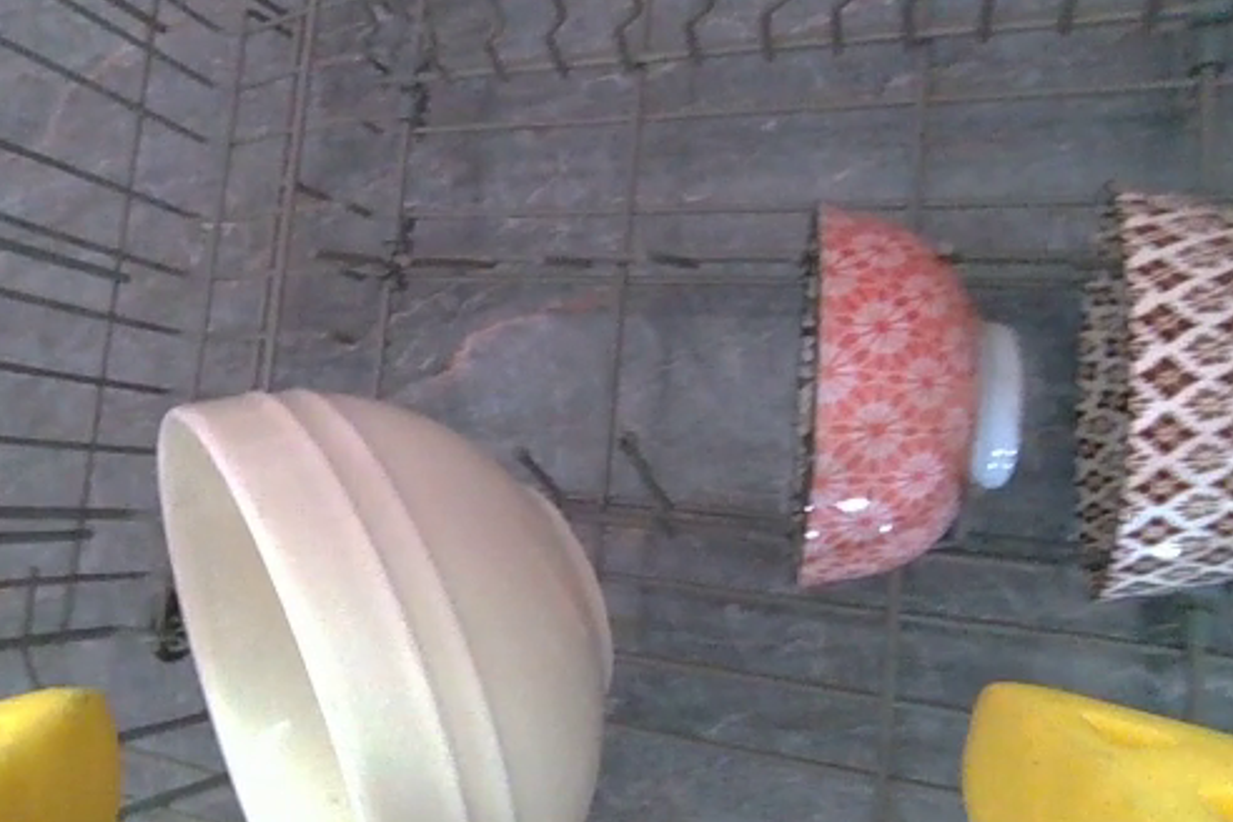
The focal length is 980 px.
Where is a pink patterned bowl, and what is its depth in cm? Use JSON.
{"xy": [913, 412], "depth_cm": 24.7}
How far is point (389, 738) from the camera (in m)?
0.133
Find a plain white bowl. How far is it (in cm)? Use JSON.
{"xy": [394, 610], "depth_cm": 14.0}
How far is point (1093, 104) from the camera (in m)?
0.365
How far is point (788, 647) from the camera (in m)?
0.377
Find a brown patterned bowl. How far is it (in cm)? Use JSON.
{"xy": [1204, 354], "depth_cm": 21.8}
